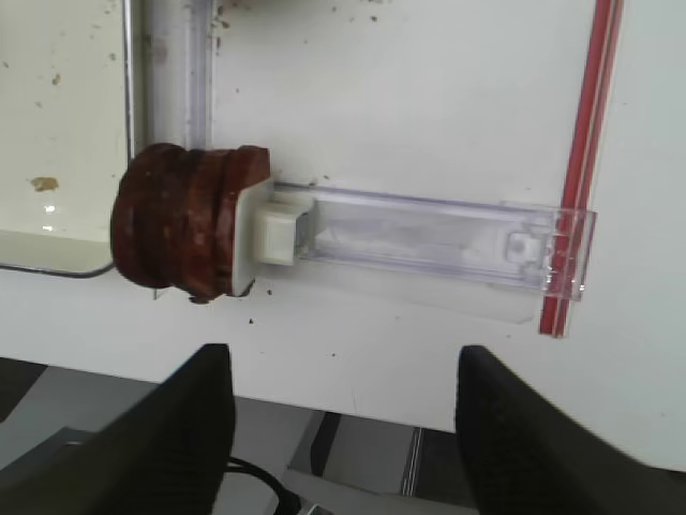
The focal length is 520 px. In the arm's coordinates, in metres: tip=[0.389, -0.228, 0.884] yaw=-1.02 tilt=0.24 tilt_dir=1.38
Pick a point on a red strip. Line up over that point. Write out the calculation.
Red strip: pixel (577, 165)
Where the gripper would land: (391, 256)
Error right in the picture ≈ 0.075 m
Error up in the picture ≈ 0.042 m
Picture right, in the arm's axes = (cos(yaw), sin(yaw)) = (cos(-1.02), sin(-1.02)) = (0.523, -0.852)
Picture up, in the arm's axes = (-sin(yaw), cos(yaw)) = (0.852, 0.523)
Move = error right × picture right + error up × picture up = 0.075 × (0.523, -0.852) + 0.042 × (0.852, 0.523) = (0.075, -0.042) m
Goal = tip + move = (0.389, -0.228) + (0.075, -0.042) = (0.464, -0.270) m
Distance to move = √(0.075² + (-0.042)²) = 0.086 m
Already lined up (within 0.02 m)? 0.086 ≥ 0.02, so no
